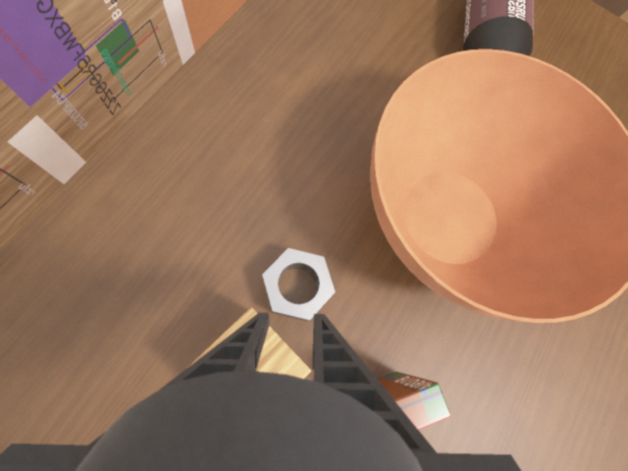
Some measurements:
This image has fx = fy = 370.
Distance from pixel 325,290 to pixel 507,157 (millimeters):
158
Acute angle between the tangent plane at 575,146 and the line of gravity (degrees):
21
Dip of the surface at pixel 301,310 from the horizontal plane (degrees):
0
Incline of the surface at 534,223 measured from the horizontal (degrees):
49
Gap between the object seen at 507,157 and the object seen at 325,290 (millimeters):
40
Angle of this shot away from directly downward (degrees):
17
